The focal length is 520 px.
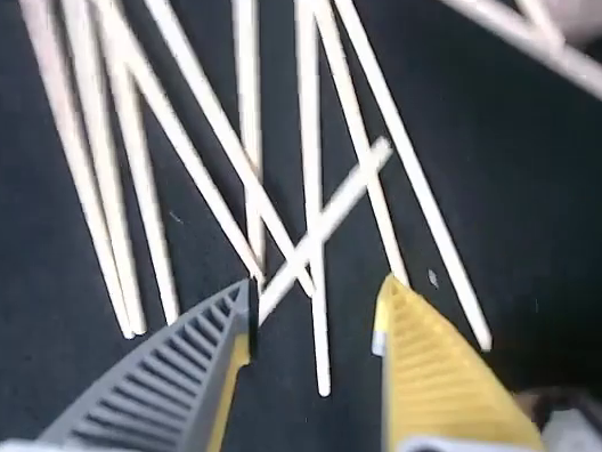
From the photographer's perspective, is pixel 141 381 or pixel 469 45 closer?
pixel 141 381

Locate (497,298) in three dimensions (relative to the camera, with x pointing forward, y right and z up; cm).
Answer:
(22.8, 8.5, -3.1)

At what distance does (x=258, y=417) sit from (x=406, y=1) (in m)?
0.199

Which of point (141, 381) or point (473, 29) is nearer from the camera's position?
point (141, 381)

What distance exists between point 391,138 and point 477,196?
0.043 metres

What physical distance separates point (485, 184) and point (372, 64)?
67mm

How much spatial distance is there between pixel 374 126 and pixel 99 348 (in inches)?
6.73

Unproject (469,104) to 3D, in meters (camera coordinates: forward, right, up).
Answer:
(0.208, 0.067, 0.048)

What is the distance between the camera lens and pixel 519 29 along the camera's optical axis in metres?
0.200

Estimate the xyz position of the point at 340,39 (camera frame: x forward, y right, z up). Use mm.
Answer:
(206, 16, 74)

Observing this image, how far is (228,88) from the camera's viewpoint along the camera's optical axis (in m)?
0.217

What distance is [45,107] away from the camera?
0.228m

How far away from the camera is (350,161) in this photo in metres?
0.218

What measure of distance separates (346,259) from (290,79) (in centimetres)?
8.1

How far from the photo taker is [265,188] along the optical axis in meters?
0.226

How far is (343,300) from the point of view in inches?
9.30

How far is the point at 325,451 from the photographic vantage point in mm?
259

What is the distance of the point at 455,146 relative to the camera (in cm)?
21.3

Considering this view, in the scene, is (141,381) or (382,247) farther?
(382,247)

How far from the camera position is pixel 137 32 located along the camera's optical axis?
0.215m

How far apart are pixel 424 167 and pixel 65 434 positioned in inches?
6.73
